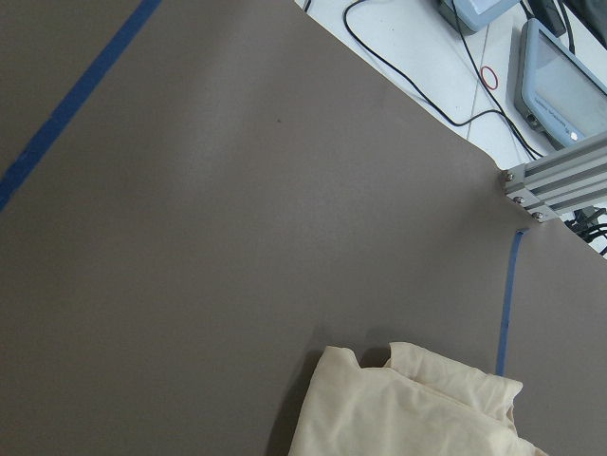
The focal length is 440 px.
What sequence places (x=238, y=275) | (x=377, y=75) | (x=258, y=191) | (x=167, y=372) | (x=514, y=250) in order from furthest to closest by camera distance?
(x=514, y=250) → (x=377, y=75) → (x=258, y=191) → (x=238, y=275) → (x=167, y=372)

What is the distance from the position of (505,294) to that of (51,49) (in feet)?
1.384

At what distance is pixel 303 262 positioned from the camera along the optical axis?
1.053ft

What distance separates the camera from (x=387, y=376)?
30.8 centimetres

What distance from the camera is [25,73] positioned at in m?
0.256

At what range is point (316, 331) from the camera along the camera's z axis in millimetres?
314

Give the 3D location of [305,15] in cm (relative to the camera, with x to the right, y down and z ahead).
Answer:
(0.2, -18.9, 38.8)

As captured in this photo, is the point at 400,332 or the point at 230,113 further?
the point at 400,332

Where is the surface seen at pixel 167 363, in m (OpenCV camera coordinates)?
(-0.079, 0.077, 0.255)

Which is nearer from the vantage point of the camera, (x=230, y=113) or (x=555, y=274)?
(x=230, y=113)

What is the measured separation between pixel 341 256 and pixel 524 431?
239 millimetres

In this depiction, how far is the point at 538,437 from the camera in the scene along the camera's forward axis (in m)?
0.402

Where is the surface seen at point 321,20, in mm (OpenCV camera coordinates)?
(21, -263, 552)

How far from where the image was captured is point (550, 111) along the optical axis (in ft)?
2.416

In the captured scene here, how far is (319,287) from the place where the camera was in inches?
12.70

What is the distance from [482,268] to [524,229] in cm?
9.1

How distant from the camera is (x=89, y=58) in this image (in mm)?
279

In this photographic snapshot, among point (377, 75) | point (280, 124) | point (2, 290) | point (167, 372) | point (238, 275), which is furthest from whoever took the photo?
point (377, 75)

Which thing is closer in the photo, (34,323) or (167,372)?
(34,323)

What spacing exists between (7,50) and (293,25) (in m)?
0.216

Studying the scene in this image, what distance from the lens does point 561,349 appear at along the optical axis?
17.80 inches

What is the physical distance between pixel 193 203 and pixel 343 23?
15.69 inches
